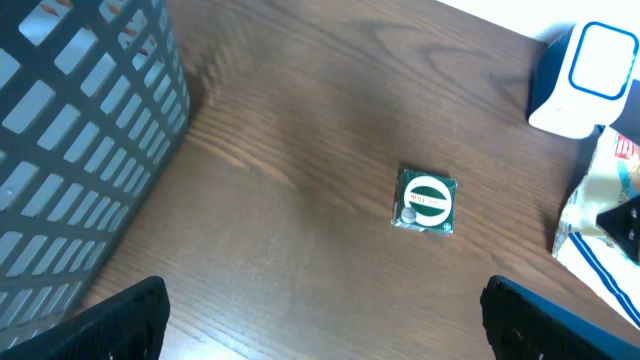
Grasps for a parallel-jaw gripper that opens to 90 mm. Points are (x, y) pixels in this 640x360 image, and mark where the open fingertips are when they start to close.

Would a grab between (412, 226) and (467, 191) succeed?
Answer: No

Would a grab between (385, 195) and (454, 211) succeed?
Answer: Yes

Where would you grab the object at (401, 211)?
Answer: [[408, 166], [427, 240]]

